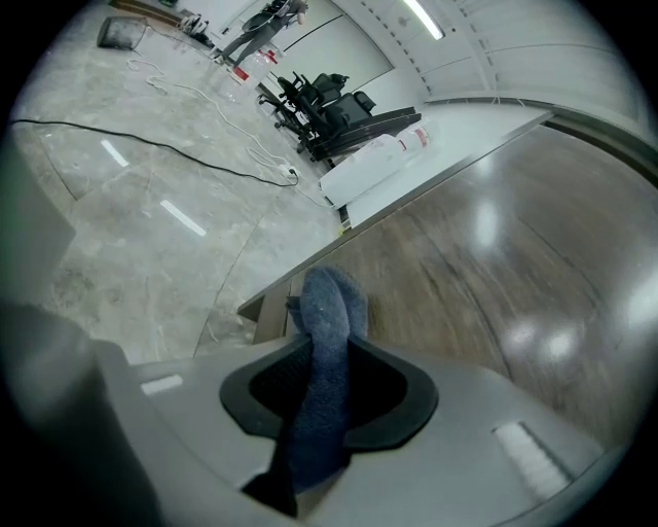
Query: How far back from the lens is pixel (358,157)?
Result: 122 centimetres.
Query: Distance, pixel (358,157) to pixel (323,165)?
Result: 129 centimetres.
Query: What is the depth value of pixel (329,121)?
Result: 152 centimetres.
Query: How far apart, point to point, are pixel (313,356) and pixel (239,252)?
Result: 40 centimetres.
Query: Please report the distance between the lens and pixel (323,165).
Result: 228 centimetres.
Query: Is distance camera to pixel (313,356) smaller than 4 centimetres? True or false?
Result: False.
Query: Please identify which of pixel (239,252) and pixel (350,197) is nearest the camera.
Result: Pixel (239,252).
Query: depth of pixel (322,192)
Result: 136 centimetres.
